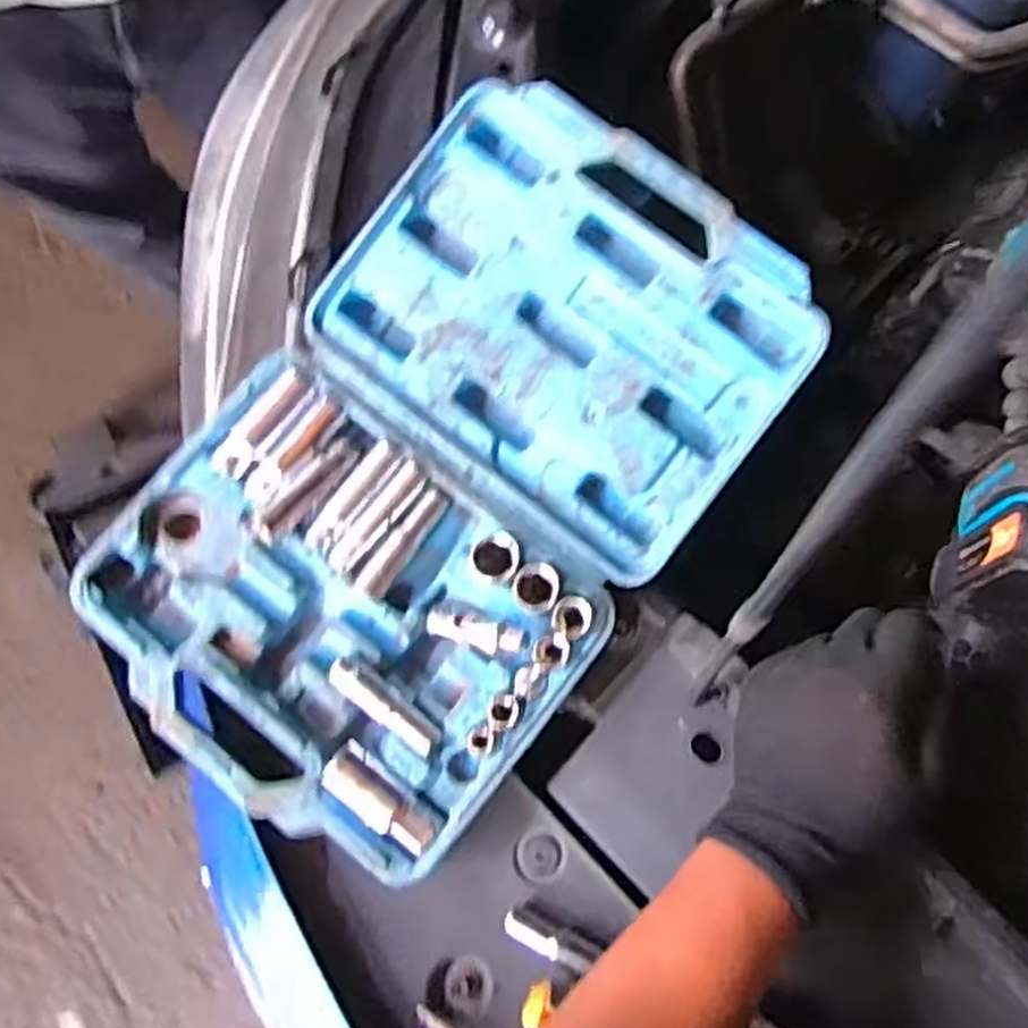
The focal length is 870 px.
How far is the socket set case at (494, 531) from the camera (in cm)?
45.9
